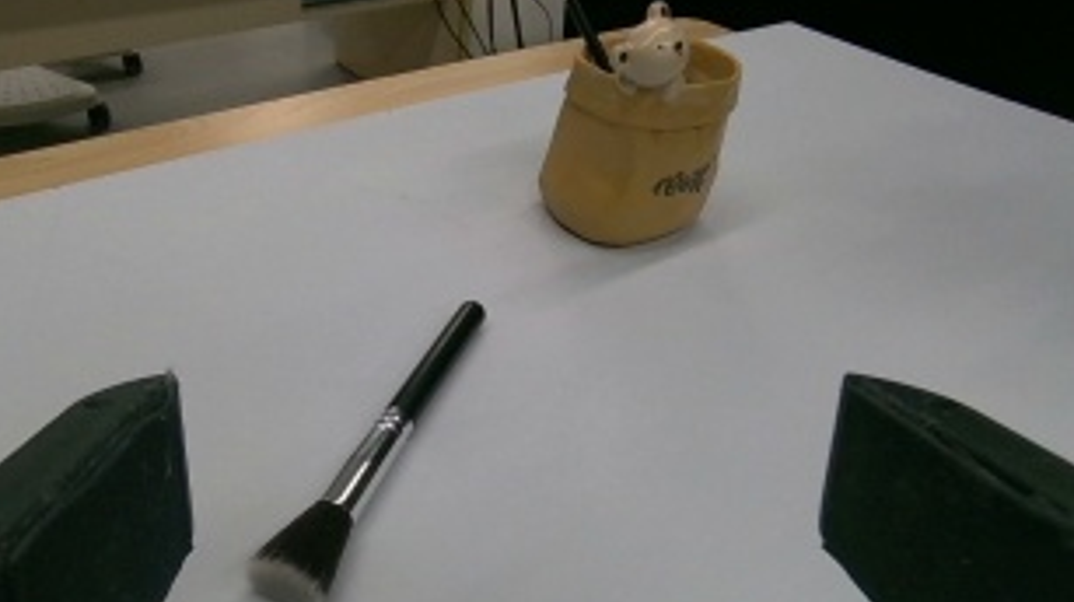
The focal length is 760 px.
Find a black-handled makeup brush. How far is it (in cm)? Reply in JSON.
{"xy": [295, 561], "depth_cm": 21.0}
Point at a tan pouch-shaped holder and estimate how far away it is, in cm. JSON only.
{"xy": [634, 141], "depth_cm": 33.1}
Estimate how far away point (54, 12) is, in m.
1.281
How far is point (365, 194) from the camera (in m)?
0.397
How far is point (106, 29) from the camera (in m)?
1.346
